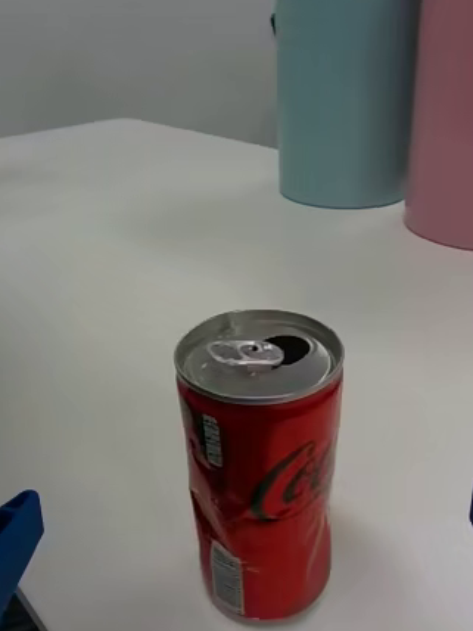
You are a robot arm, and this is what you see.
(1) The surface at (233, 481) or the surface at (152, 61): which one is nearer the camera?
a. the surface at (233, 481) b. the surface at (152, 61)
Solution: a
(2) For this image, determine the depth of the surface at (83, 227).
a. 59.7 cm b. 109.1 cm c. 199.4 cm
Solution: a
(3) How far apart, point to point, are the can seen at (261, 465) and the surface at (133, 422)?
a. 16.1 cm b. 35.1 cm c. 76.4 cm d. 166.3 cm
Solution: a
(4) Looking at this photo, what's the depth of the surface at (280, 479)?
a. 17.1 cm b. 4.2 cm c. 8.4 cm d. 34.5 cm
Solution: a
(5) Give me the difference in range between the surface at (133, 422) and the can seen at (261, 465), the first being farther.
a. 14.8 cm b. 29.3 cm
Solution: a
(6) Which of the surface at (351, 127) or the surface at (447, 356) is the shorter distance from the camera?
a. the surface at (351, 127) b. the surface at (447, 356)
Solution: b
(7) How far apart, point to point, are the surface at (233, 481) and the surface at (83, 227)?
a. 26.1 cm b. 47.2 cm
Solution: b
